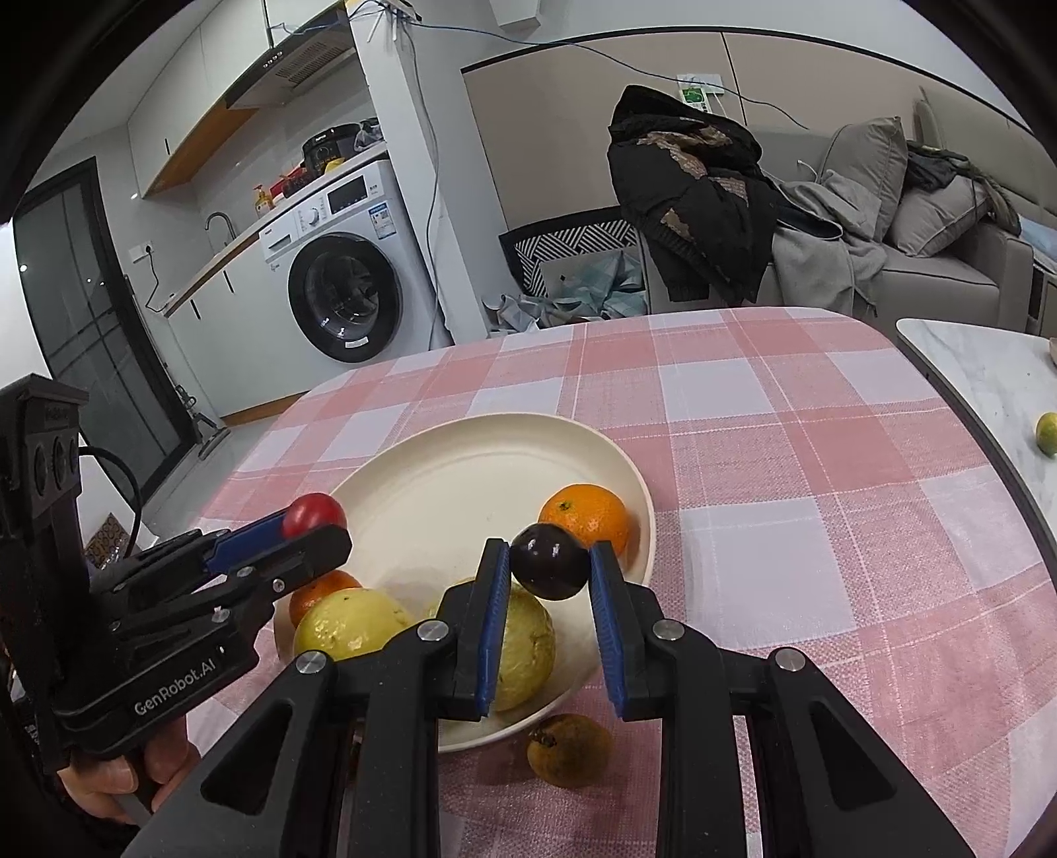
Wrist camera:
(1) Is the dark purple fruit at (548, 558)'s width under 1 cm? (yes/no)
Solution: no
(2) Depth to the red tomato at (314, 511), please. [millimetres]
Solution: 144 mm
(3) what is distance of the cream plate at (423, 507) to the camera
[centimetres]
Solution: 23.6 cm
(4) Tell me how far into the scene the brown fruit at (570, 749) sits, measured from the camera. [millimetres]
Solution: 100 mm
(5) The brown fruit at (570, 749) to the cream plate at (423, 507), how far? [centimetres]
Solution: 16.9 cm
